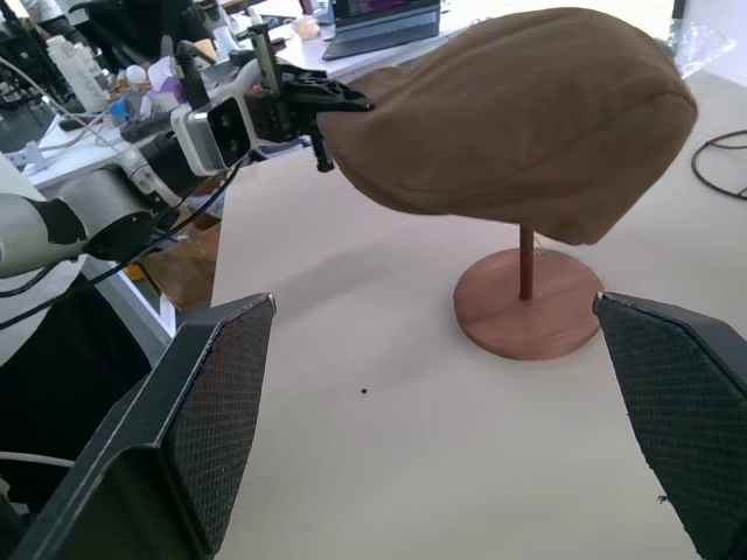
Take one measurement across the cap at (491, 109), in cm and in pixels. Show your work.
Actual size ≈ 24.0 cm
Opposite edges: (351, 83), (682, 146)
Size in pixels = √((682 - 351)² + (146 - 83)²) = 337 px
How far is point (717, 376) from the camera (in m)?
0.07
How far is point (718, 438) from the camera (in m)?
0.07
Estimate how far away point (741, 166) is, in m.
0.54
